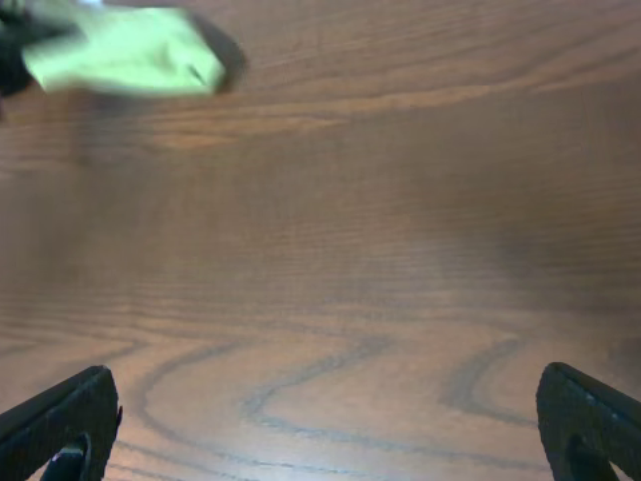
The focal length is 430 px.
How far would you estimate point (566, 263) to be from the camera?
0.269 m

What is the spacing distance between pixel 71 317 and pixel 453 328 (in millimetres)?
318

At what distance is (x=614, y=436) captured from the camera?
71 millimetres

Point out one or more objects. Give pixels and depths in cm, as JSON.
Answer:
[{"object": "cloth", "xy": [132, 66], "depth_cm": 37.5}]

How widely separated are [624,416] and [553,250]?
8.98 inches

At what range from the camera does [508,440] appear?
0.807ft

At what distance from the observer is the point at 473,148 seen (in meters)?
0.314

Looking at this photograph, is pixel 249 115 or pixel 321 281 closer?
pixel 321 281

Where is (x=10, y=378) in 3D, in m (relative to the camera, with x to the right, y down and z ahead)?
(-0.270, 0.120, 0.373)

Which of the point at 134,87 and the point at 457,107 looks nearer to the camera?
the point at 457,107

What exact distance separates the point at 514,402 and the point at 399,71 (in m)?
0.263

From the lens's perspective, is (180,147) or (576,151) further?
(180,147)

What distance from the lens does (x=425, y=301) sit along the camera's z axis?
0.944ft

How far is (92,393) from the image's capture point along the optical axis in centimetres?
8.6

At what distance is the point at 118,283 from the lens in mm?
373

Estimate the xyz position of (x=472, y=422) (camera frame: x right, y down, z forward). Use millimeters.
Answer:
(89, 107, 255)

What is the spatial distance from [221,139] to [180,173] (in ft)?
0.156

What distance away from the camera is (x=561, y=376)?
0.285ft
